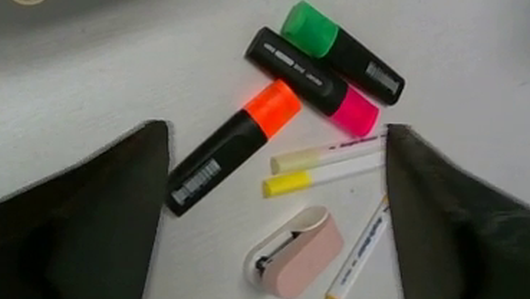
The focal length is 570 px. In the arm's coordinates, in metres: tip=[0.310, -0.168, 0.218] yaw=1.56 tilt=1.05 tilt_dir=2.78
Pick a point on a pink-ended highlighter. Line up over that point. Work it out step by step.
Pink-ended highlighter: at (352, 112)
Where the gripper would land: (107, 119)
Error right in the picture ≈ 0.162 m
Error up in the picture ≈ 0.003 m
Picture right, in the arm's axes = (cos(yaw), sin(yaw)) = (cos(1.56), sin(1.56)) = (0.011, 1.000)
Picture up, in the arm's axes = (-sin(yaw), cos(yaw)) = (-1.000, 0.011)
Move = error right · picture right + error up · picture up = 0.162 · (0.011, 1.000) + 0.003 · (-1.000, 0.011) = (-0.001, 0.162) m
Target = tip + move = (0.310, -0.168) + (-0.001, 0.162) = (0.309, -0.006) m
Length of the move = √((-0.001)² + 0.162²) = 0.162 m
Lined up before moving (within 0.02 m)? 0.162 ≥ 0.02, so no
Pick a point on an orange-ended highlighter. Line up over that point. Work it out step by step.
Orange-ended highlighter: at (266, 115)
Where the gripper would land: (107, 119)
Error right in the picture ≈ 0.095 m
Error up in the picture ≈ 0.001 m
Picture right, in the arm's axes = (cos(yaw), sin(yaw)) = (cos(1.56), sin(1.56)) = (0.011, 1.000)
Picture up, in the arm's axes = (-sin(yaw), cos(yaw)) = (-1.000, 0.011)
Move = error right · picture right + error up · picture up = 0.095 · (0.011, 1.000) + 0.001 · (-1.000, 0.011) = (0.000, 0.095) m
Target = tip + move = (0.310, -0.168) + (0.000, 0.095) = (0.310, -0.073) m
Length of the move = √(0.000² + 0.095²) = 0.095 m
Lined up before moving (within 0.02 m)? 0.095 ≥ 0.02, so no
